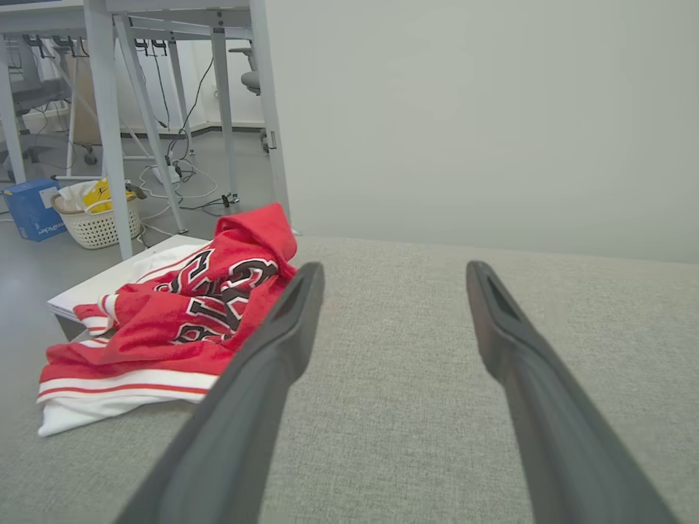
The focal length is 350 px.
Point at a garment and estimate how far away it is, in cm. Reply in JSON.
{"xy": [197, 299], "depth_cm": 28.2}
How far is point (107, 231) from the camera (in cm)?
124.0
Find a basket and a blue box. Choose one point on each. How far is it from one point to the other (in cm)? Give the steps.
Basket: at (91, 226), depth: about 121.3 cm
Blue box: at (36, 217), depth: about 125.8 cm
Difference across the image: about 26.1 cm
Depth difference = 125.8 - 121.3 = 4.5 cm
Total distance = sqrt(difference across the image^2 + depth difference^2) = sqrt(26.1^2 + 4.5^2) = 26.5 cm
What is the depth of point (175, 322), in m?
0.271
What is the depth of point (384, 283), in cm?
38.3
